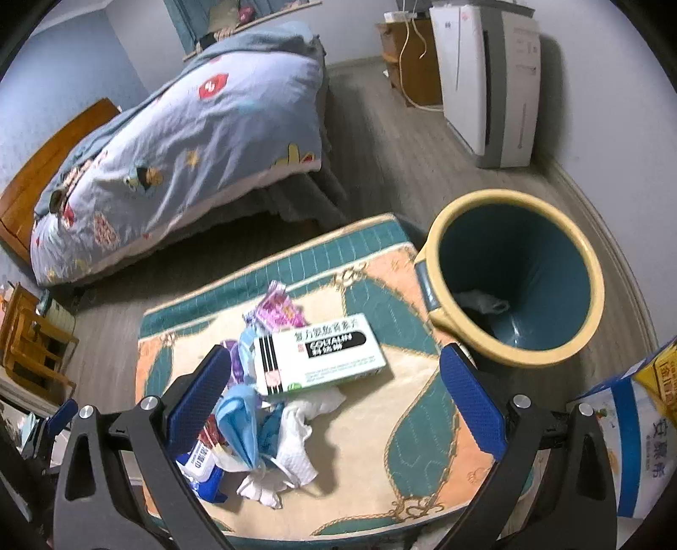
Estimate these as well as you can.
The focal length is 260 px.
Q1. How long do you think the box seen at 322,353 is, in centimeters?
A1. 13.1

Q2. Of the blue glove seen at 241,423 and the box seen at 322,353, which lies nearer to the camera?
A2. blue glove

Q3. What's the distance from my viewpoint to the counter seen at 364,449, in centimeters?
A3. 22.3

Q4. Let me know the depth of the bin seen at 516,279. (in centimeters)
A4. 40.6

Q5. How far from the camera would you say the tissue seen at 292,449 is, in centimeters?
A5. 19.6

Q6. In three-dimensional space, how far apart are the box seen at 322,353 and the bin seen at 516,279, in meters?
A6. 0.395

